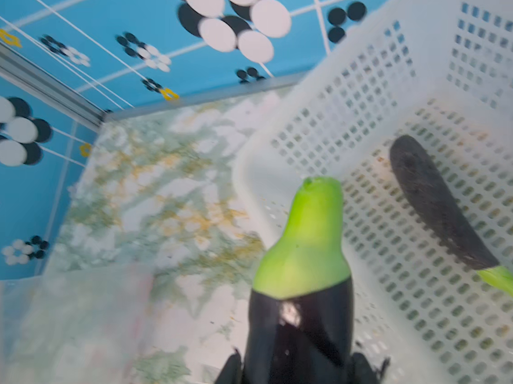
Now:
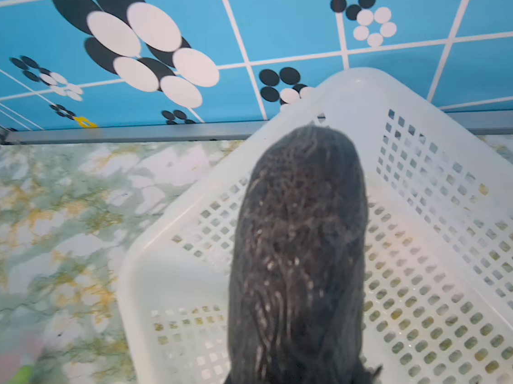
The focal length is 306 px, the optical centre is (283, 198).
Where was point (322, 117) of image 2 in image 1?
[396, 25]
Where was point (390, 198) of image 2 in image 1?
[463, 102]
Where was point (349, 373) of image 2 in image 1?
on the gripper
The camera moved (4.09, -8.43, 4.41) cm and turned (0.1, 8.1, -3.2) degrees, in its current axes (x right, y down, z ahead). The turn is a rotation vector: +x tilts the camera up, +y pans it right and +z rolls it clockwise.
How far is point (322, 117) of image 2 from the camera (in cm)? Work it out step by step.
Same point in image 1: (396, 25)
Lens distortion: small, but non-square pixels can throw off triangulation
Depth by eye ~ 25.4 cm
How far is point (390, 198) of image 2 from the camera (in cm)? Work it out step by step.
Same point in image 1: (463, 102)
Lens distortion: small, but non-square pixels can throw off triangulation
Depth by eye ~ 29.6 cm
